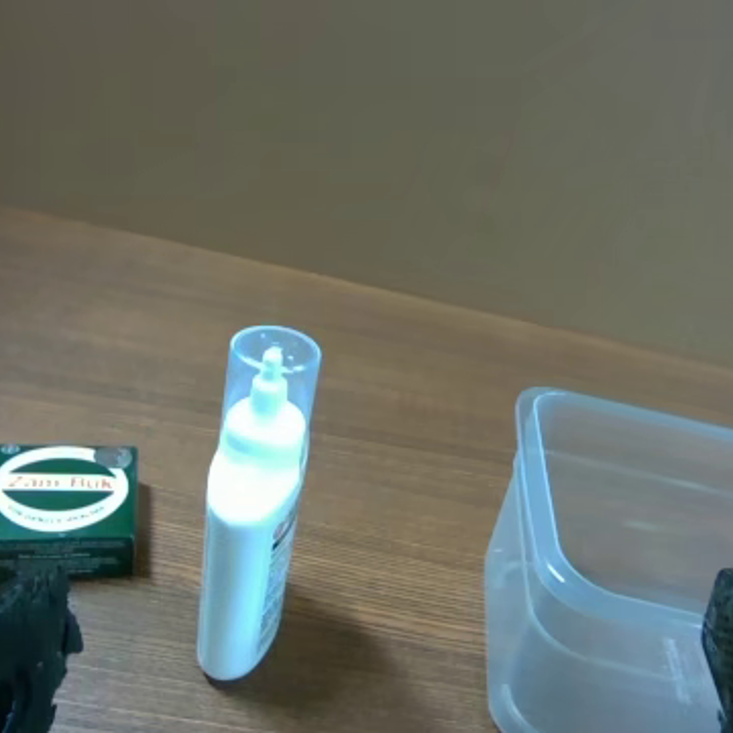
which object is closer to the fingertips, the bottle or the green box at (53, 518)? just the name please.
the bottle
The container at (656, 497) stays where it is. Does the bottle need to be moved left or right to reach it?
right
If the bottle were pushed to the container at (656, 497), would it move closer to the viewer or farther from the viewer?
farther
